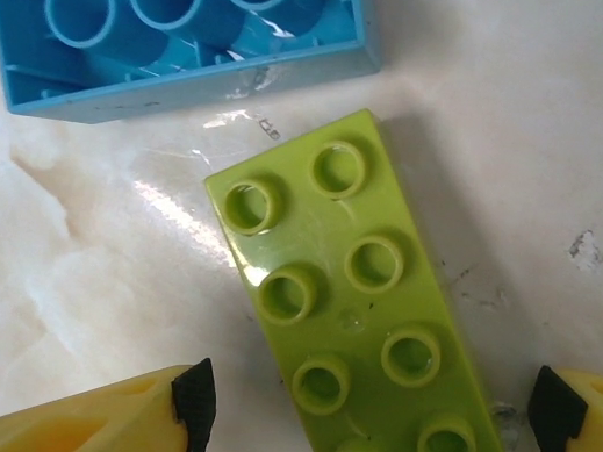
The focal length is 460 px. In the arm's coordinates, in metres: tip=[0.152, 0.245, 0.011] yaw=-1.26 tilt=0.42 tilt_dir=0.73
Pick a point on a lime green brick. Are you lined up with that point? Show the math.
Lime green brick: at (359, 327)
Where the gripper would land: (373, 387)
Error right in the picture ≈ 0.000 m
Error up in the picture ≈ 0.018 m
Picture right, in the arm's axes = (cos(yaw), sin(yaw)) = (cos(-1.26), sin(-1.26)) = (0.306, -0.952)
Picture up, in the arm's axes = (-sin(yaw), cos(yaw)) = (0.952, 0.306)
Move = error right × picture right + error up × picture up = 0.000 × (0.306, -0.952) + 0.018 × (0.952, 0.306) = (0.017, 0.006) m
Target = tip + move = (0.152, 0.245) + (0.017, 0.006) = (0.169, 0.251) m
Length of the move = √(0.017² + 0.006²) = 0.018 m
Lined up (within 0.02 m)? 0.018 < 0.02, so yes
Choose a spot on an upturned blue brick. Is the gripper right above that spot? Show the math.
Upturned blue brick: at (185, 24)
Where the gripper would land: (373, 387)
Error right in the picture ≈ -0.028 m
Error up in the picture ≈ 0.069 m
Picture right, in the arm's axes = (cos(yaw), sin(yaw)) = (cos(-1.26), sin(-1.26)) = (0.306, -0.952)
Picture up, in the arm's axes = (-sin(yaw), cos(yaw)) = (0.952, 0.306)
Move = error right × picture right + error up × picture up = -0.028 × (0.306, -0.952) + 0.069 × (0.952, 0.306) = (0.057, 0.048) m
Target = tip + move = (0.152, 0.245) + (0.057, 0.048) = (0.209, 0.293) m
Length of the move = √(0.057² + 0.048²) = 0.075 m
Lined up (within 0.02 m)? 0.075 ≥ 0.02, so no
